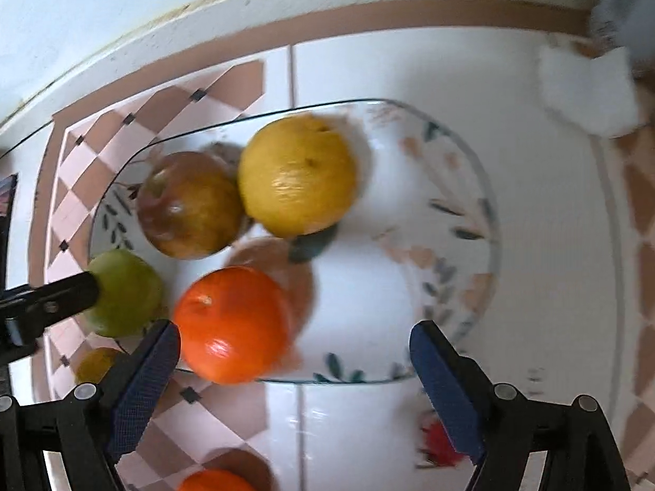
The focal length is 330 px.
Determine the distance from the yellow lemon at column 297, row 173 to the large orange at column 232, row 318. Answer: Roughly 7.2 centimetres
open gripper how much for the yellow lemon at column 297, row 173? Answer: Roughly 5.8 centimetres
Which is the closer of the two, the yellow lemon at column 297, row 173 or the plate at column 411, row 254? Answer: The yellow lemon
